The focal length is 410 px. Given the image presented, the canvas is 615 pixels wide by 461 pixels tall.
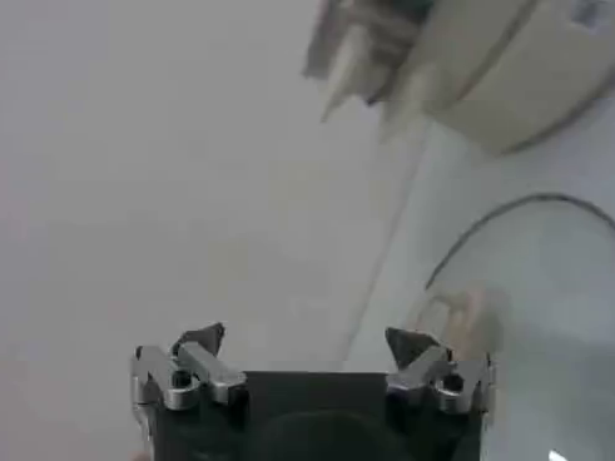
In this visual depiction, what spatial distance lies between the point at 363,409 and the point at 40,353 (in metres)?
0.656

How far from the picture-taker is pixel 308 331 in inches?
26.01

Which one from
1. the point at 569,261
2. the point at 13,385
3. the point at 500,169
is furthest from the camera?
the point at 13,385

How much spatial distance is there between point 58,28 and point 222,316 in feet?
1.665

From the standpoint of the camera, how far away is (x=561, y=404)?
25.6 centimetres

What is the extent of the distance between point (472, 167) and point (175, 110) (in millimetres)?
436

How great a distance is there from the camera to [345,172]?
2.187 ft

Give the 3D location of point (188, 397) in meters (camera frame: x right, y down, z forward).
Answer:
(-0.035, 0.048, 0.118)

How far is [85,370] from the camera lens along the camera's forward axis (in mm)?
615

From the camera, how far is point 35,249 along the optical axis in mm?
603

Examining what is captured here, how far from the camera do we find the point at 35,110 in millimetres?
602

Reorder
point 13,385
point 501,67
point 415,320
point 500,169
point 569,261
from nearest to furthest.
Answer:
point 569,261
point 501,67
point 500,169
point 415,320
point 13,385

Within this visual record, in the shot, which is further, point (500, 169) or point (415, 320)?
point (415, 320)

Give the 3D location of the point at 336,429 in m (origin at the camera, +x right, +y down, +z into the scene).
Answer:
(0.008, 0.053, 0.111)

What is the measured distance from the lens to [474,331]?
0.345 meters

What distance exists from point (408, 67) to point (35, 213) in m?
0.574

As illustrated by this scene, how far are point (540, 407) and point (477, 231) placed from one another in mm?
181

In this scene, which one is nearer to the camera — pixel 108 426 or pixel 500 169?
pixel 500 169

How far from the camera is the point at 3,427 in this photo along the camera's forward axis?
23.54 inches

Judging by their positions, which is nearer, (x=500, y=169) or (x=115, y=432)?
(x=500, y=169)

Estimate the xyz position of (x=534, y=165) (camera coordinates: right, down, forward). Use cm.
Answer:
(19.3, -5.5, 36.2)

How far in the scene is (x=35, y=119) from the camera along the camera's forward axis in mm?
602

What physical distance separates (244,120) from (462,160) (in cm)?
33.0
